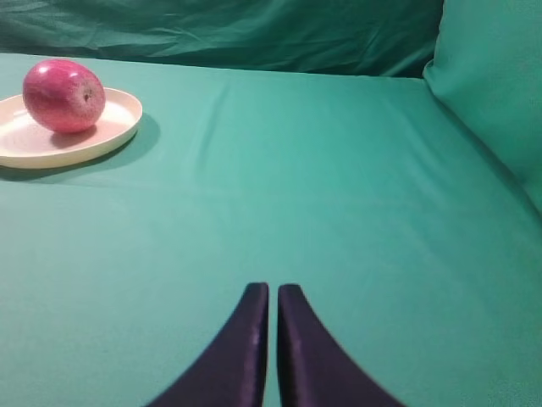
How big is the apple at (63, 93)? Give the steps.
Actual size ~ 7.6 cm
Edges: (47, 127), (78, 64)
Apparent size = sqrt((78 - 47)**2 + (127 - 64)**2) = 70 px
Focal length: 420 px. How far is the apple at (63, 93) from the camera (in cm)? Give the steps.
Distance from the camera = focal length * actual size / apparent size = 420 * 7.6 / 70 = 45.6 cm
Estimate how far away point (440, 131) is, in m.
0.523
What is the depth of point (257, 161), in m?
0.456
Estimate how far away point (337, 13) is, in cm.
67.4
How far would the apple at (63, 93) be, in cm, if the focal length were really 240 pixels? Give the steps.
Distance from the camera = focal length * actual size / apparent size = 240 * 7.6 / 70 = 26.1 cm
